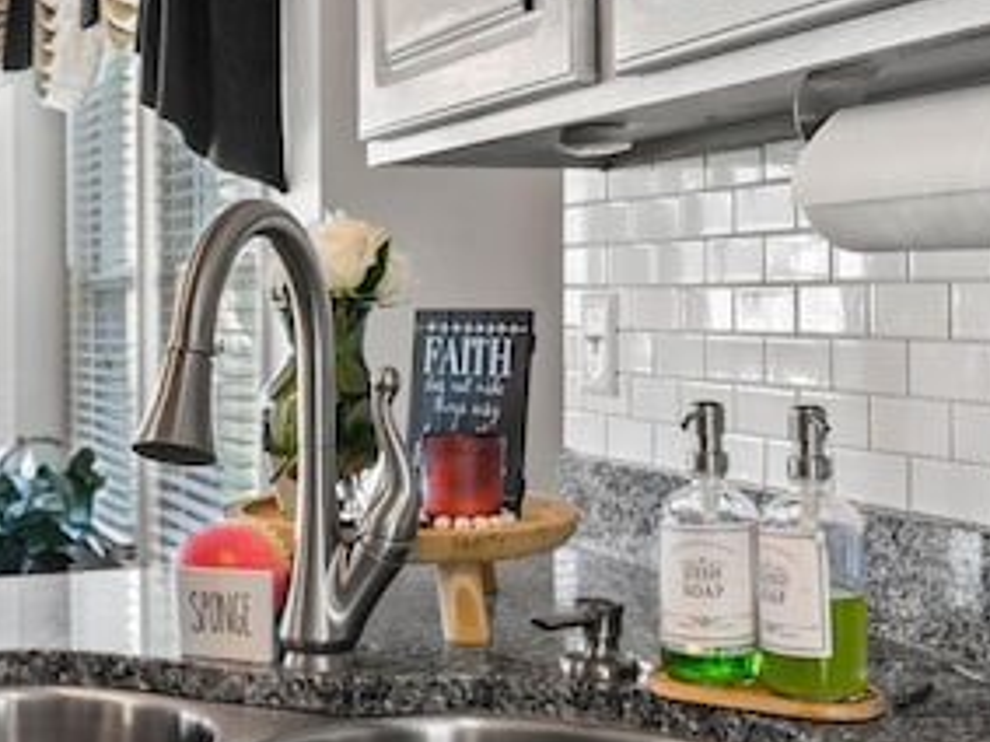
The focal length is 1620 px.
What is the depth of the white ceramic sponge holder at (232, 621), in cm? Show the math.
Endpoints: (175, 615), (276, 615)
True size ≈ 8.8 cm
Size in pixels = 276 - 175 = 101 px
Distance = focal length * true size / size in pixels = 1620 * 8.8 / 101 = 141.1 cm
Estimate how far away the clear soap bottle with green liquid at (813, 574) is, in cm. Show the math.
Endpoints: (808, 403), (815, 704)
True size ≈ 22.3 cm
Size in pixels = sqrt((815 - 808)^2 + (704 - 403)^2) = 301 px
Distance = focal length * true size / size in pixels = 1620 * 22.3 / 301 = 120.0 cm
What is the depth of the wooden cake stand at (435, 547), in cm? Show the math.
Endpoints: (237, 515), (578, 515)
True size ≈ 30.9 cm
Size in pixels = 578 - 237 = 341 px
Distance = focal length * true size / size in pixels = 1620 * 30.9 / 341 = 146.8 cm
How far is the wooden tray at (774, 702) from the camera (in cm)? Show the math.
Endpoints: (648, 690), (884, 706)
True size ≈ 17.5 cm
Size in pixels = sqrt((884 - 648)^2 + (706 - 690)^2) = 237 px
Distance = focal length * true size / size in pixels = 1620 * 17.5 / 237 = 119.6 cm
